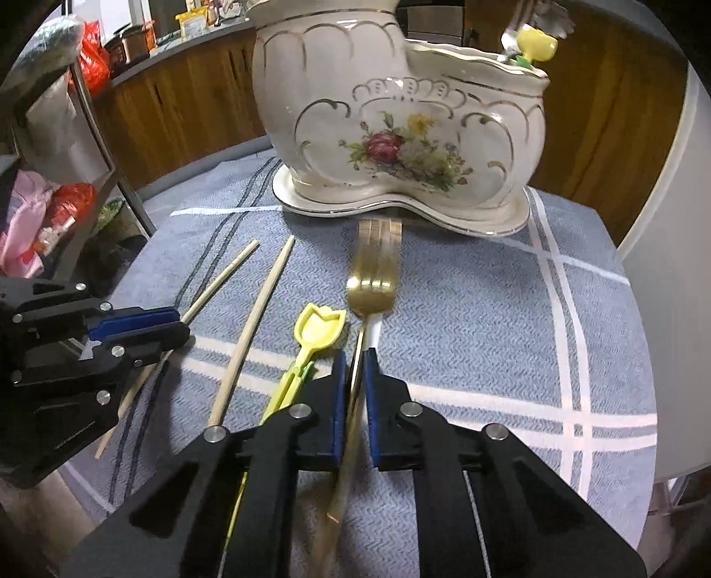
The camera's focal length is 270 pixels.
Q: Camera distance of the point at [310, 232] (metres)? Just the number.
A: 0.185
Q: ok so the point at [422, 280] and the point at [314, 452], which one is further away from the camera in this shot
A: point at [422, 280]
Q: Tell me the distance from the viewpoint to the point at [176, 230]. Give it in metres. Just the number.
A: 0.201
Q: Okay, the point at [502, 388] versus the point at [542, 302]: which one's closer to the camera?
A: point at [502, 388]
